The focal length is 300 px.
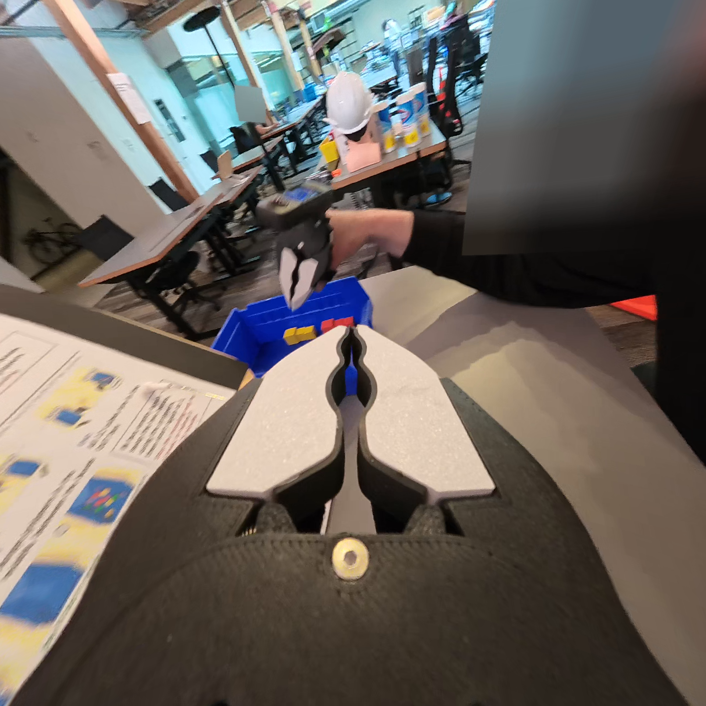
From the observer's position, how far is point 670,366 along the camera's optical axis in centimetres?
31.0

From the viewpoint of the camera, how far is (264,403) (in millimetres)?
85

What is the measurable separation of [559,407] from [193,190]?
4853 millimetres

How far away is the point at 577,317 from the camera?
45.0 cm

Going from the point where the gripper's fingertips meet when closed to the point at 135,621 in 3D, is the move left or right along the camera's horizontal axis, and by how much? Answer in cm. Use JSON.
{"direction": "left", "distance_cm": 3.1}

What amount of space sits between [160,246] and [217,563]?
8.320 ft

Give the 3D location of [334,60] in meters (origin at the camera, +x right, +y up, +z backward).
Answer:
(-0.282, 4.352, -4.412)

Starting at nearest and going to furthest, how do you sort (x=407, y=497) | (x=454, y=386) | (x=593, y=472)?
1. (x=407, y=497)
2. (x=454, y=386)
3. (x=593, y=472)

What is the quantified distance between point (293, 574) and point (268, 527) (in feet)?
0.037

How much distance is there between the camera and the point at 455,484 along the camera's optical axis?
64mm

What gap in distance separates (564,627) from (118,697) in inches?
2.33

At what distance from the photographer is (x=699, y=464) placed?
0.950ft

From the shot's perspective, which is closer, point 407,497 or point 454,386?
point 407,497

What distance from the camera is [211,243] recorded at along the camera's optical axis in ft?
9.719

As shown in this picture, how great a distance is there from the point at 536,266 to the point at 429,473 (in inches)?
18.14

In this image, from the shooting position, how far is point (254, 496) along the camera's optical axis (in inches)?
2.45

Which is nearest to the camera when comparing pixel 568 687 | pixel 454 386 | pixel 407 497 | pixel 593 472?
pixel 568 687

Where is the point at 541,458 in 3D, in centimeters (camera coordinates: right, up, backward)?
(21.7, -12.1, -34.0)

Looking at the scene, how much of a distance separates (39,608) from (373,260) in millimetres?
2452

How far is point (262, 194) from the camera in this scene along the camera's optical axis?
4.673 m

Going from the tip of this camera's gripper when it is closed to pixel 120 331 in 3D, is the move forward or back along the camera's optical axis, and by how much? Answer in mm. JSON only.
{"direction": "forward", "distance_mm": 175}

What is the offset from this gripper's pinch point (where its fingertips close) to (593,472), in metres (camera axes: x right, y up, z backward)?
(0.256, -0.138, -0.172)

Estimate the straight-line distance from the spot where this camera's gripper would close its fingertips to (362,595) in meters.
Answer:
0.109

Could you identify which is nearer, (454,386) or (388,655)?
(388,655)

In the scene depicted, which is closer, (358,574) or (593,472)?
(358,574)

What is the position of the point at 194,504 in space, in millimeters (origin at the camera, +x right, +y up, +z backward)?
(-32, -31, -60)

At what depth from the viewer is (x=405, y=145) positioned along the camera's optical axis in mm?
1562
